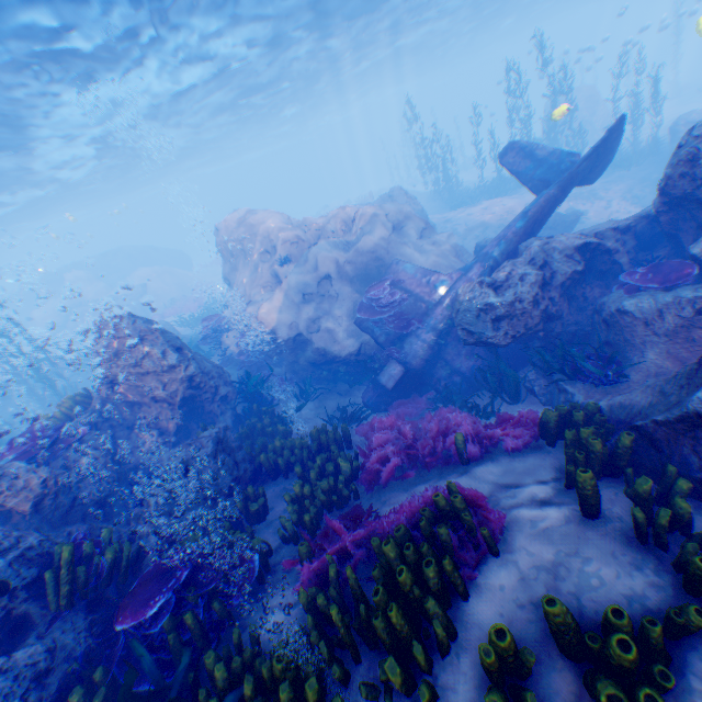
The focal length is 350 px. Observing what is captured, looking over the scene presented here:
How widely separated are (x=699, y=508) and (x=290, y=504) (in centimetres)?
535

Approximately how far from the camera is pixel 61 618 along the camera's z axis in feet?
13.8

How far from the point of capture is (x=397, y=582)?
3.73 metres

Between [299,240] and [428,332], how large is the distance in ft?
25.3

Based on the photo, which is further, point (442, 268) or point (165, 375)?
point (442, 268)

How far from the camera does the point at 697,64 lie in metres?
53.3

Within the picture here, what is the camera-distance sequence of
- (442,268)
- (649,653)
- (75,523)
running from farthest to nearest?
(442,268) > (75,523) > (649,653)

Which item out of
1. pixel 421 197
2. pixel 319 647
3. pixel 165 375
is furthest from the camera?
pixel 421 197

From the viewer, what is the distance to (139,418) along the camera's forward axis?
30.3ft

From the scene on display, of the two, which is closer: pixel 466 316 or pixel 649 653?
pixel 649 653

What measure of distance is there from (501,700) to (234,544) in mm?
3854

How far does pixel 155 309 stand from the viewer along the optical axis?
32.1m

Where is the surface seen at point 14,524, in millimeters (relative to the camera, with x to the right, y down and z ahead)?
(-5728, 2962, 5980)

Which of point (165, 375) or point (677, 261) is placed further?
point (165, 375)

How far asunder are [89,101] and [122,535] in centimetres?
2183

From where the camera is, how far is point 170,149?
34.8m

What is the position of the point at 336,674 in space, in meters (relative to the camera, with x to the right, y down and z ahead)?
(-0.13, 2.91, 3.17)

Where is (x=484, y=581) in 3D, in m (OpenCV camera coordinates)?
(1.41, 2.45, 3.72)

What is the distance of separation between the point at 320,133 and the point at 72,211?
5001 centimetres

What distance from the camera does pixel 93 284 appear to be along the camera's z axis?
34938 millimetres

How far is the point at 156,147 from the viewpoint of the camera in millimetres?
31797

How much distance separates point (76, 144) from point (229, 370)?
21.4 m

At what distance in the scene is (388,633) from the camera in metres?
3.25
